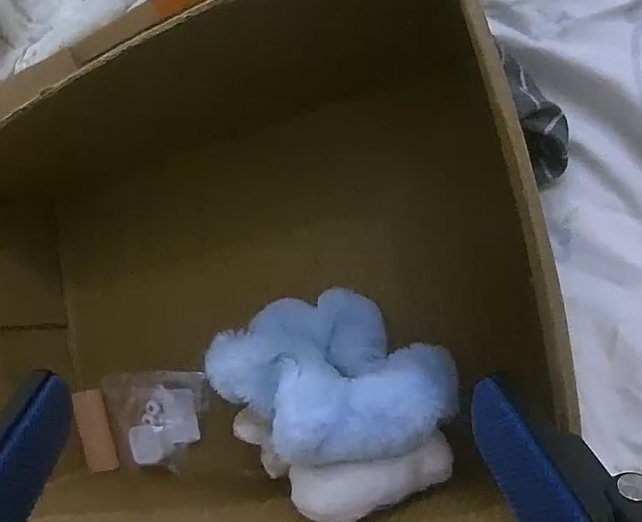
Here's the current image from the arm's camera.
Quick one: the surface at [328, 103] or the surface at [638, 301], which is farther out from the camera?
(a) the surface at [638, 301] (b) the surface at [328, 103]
b
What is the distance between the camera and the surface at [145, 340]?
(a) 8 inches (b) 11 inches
b
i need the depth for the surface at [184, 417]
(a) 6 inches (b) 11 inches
b
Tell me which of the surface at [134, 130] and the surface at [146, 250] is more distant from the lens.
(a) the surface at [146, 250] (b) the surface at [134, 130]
a
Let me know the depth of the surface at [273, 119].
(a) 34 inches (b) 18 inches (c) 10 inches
c
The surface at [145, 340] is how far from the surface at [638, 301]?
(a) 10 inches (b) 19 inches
a
